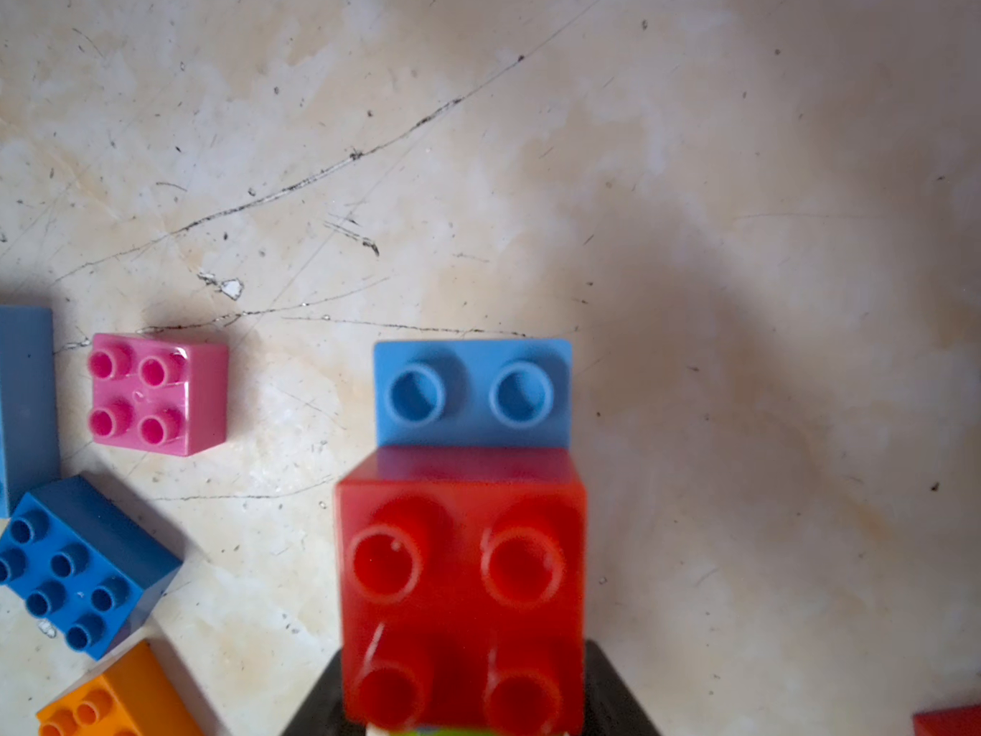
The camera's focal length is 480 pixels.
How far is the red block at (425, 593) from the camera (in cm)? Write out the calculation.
Actual size ≈ 3.2 cm
Edge pixels: (340, 593), (583, 595)
Apparent size = sqrt((583 - 340)^2 + (595 - 593)^2) = 243 px
Depth = focal length * actual size / apparent size = 480 * 3.2 / 243 = 6.3 cm
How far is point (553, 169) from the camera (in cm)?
14.5
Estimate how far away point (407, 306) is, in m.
0.154
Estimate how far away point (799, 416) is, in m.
0.147
